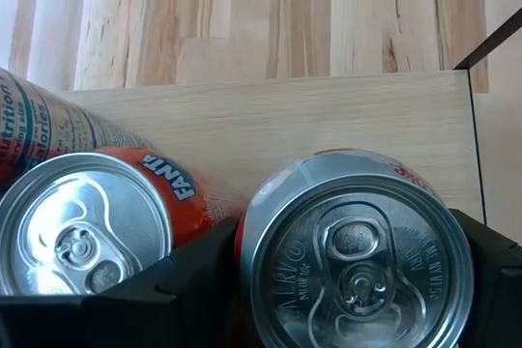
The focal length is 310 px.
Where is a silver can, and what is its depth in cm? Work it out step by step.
Pixel: (354, 246)
Endpoints: (239, 248), (469, 248)
Apparent size = 469 - 239 = 230 px
True size: about 5.6 cm
Depth = focal length * true size / apparent size = 310 * 5.6 / 230 = 7.5 cm
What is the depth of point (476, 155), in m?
0.208
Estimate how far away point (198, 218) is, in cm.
9.9
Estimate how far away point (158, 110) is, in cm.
21.9
